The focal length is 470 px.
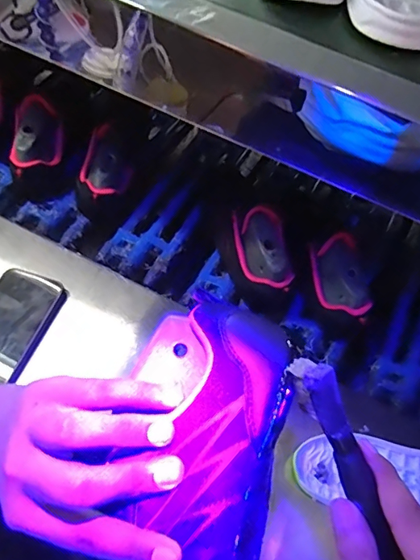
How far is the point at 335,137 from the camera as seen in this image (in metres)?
0.83

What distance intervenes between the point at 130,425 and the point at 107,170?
521 millimetres

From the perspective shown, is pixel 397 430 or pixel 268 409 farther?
pixel 397 430

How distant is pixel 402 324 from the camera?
67.8cm

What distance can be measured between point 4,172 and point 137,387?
66.1 cm

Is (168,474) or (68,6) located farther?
(68,6)

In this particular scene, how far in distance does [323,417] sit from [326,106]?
2.136ft

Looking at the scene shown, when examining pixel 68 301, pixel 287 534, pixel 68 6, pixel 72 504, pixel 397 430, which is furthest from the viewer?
pixel 68 6

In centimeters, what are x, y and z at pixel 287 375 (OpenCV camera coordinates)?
(4.3, 5.3, 25.5)

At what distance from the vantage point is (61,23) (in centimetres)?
98.8

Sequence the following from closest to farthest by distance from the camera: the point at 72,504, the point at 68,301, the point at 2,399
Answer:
the point at 72,504 < the point at 2,399 < the point at 68,301

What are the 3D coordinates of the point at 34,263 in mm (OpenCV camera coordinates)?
(-233, -20, 658)

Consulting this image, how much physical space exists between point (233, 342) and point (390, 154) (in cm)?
68.5

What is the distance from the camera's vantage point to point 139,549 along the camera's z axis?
0.22m

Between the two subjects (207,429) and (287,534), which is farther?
(287,534)

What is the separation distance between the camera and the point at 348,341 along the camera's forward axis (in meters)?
0.65

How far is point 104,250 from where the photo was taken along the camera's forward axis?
28.38 inches

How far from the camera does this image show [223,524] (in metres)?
0.23

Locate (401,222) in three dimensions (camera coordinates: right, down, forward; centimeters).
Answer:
(32.8, -9.6, 79.0)

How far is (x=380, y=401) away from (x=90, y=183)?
500 mm

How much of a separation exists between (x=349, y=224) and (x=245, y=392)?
23.65 inches

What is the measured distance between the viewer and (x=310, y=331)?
0.65 meters

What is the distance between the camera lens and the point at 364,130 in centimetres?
79.6
